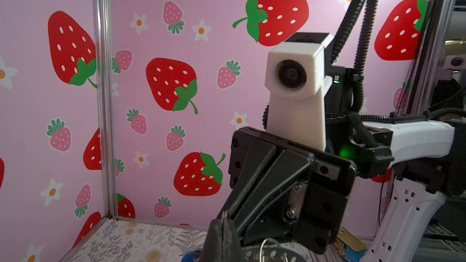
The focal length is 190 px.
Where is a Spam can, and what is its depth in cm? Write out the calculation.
Location: (349, 246)
Edges: (341, 255), (355, 237)
Size in the image = √((355 − 341)² + (255 − 237)²) = 23 px
Real size ≈ 7.1 cm
Distance = focal length × real size ÷ size in the image = 190 × 7.1 ÷ 23 = 58.7 cm
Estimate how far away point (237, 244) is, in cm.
7.7
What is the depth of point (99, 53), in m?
0.66
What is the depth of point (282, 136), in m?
0.17
